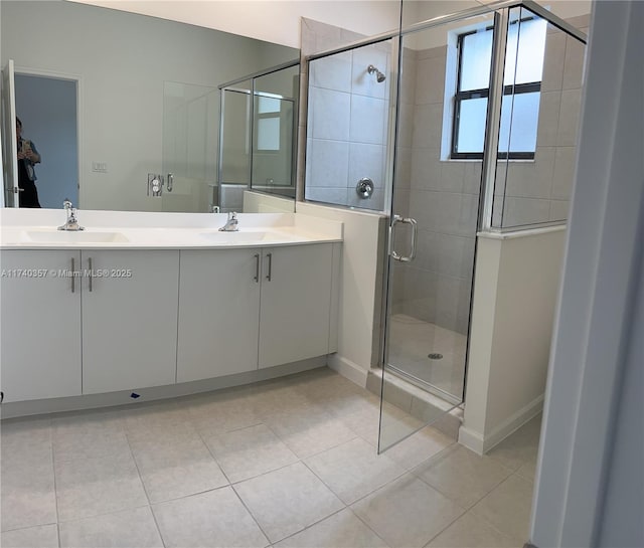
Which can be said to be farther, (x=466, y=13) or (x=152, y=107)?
(x=152, y=107)

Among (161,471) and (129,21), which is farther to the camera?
(129,21)

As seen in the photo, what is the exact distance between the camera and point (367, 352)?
2.99 metres

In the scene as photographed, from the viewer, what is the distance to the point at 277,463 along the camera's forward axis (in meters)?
2.20

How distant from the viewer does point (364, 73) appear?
131 inches

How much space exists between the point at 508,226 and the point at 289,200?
5.05ft

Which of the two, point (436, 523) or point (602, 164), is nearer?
point (602, 164)

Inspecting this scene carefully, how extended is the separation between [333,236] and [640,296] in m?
2.79

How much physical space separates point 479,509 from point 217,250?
1638 mm

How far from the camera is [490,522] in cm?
188

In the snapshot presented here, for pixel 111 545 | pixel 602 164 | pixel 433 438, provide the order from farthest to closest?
pixel 433 438, pixel 111 545, pixel 602 164

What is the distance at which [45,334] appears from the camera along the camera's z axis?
2.34 meters

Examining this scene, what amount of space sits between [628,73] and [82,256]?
2.36m

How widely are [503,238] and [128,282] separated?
1.70 meters

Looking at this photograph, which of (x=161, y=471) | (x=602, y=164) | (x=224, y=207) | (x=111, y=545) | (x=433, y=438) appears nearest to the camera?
(x=602, y=164)

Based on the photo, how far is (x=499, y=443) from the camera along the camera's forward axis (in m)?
2.44

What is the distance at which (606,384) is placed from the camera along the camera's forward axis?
1.23 feet

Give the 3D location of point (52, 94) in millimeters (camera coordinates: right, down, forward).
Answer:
(-1305, -873, 2561)

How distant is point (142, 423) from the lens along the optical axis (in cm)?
246

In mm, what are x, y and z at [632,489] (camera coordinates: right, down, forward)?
(219, 152, 373)

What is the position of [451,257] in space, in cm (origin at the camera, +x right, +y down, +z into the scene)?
(62, -8, 252)

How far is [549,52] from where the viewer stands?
241 centimetres

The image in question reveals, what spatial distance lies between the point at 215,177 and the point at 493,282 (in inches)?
67.9
